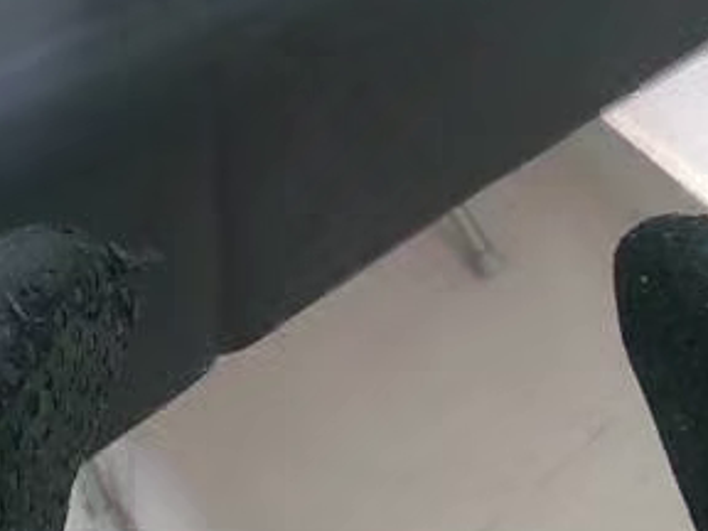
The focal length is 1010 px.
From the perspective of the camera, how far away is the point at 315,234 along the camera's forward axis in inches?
11.26

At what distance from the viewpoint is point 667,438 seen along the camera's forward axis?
0.095 meters

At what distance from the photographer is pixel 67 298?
84 millimetres

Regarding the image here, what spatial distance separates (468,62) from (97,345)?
203mm

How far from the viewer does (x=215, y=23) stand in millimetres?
213

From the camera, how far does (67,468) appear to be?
0.084m

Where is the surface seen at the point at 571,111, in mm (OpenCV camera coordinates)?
(73, -52, 340)

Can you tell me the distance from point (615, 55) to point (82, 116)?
0.197 m

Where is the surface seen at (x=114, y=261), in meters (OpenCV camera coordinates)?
(-0.024, 0.000, 0.097)

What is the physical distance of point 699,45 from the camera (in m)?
0.375

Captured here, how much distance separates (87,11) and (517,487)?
751 millimetres

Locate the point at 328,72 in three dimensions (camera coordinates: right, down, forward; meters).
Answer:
(-0.007, -0.046, 0.239)

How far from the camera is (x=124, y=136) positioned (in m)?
0.208

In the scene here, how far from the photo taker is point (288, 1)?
0.220m

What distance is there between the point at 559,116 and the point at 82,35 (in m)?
0.184

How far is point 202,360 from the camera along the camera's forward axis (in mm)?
295

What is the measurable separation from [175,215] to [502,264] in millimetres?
760

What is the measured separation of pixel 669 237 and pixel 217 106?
5.58 inches
